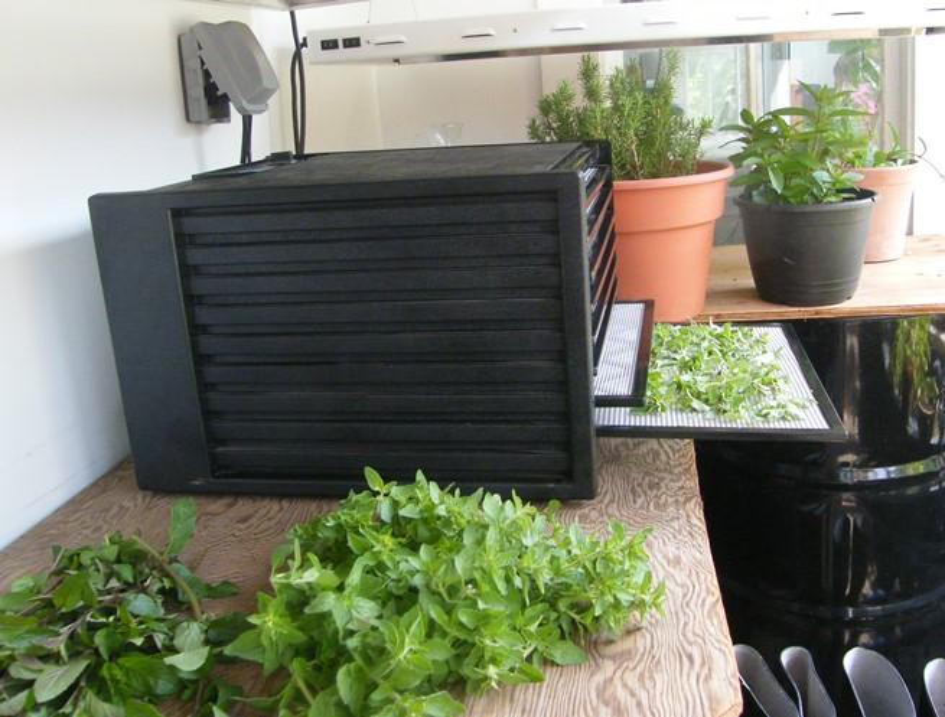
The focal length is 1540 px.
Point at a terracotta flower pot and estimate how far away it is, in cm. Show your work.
Location: (668, 238)
Edge pixels: (655, 318), (700, 162)
Size in the image = sqrt((700 - 655)^2 + (318 - 162)^2) = 162 px
True size ≈ 20.1 cm
Depth = focal length * true size / size in the image = 1540 * 20.1 / 162 = 191.1 cm
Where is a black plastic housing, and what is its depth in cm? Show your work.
Location: (362, 320)
Edge pixels: (111, 333), (609, 303)
Size in the image = sqrt((609 - 111)^2 + (333 - 303)^2) = 499 px
True size ≈ 48.7 cm
Depth = focal length * true size / size in the image = 1540 * 48.7 / 499 = 150.3 cm
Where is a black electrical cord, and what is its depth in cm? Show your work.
Location: (297, 88)
Edge pixels: (293, 10), (299, 156)
Size in the image = sqrt((299 - 293)^2 + (156 - 10)^2) = 146 px
True size ≈ 20.1 cm
Depth = focal length * true size / size in the image = 1540 * 20.1 / 146 = 212.0 cm
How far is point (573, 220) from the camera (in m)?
1.430
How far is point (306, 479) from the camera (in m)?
1.549
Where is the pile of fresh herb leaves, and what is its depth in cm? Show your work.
Location: (719, 374)
Edge pixels: (651, 358), (807, 401)
Size in the image = sqrt((807 - 651)^2 + (401 - 358)^2) = 162 px
True size ≈ 16.8 cm
Depth = focal length * true size / size in the image = 1540 * 16.8 / 162 = 159.7 cm
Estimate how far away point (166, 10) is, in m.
1.793
